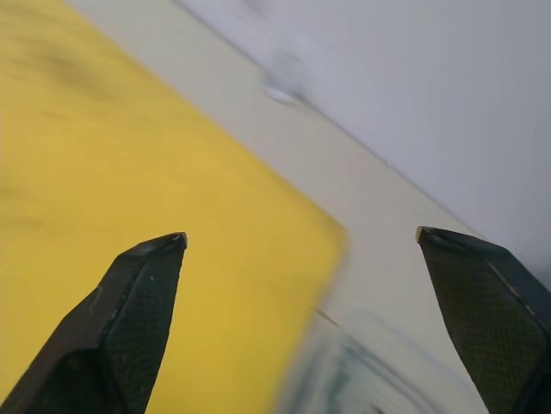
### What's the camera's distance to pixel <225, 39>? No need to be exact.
66 cm

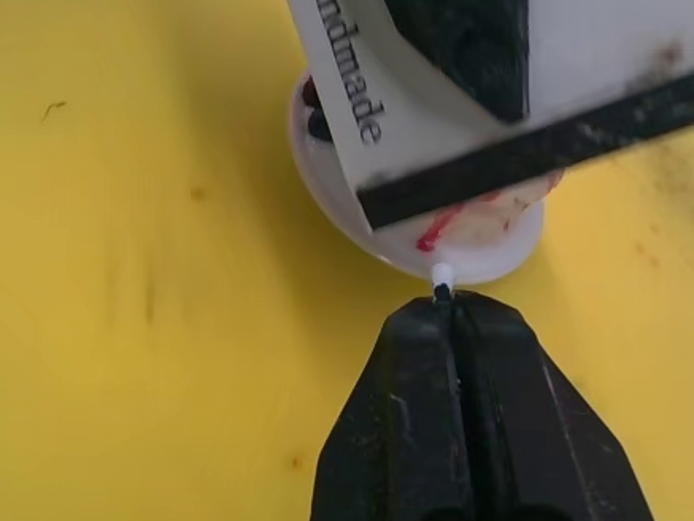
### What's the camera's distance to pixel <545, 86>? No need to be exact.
12 cm

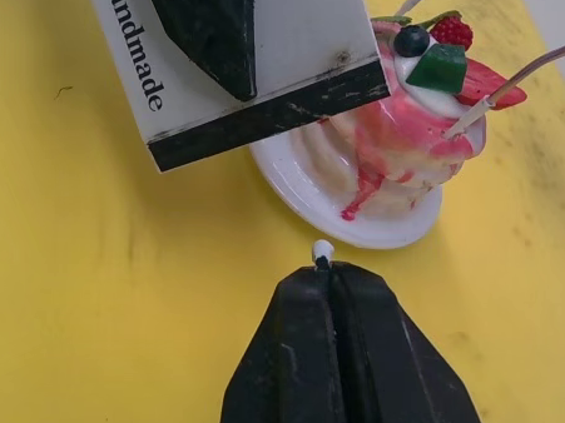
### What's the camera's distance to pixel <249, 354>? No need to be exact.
7 cm

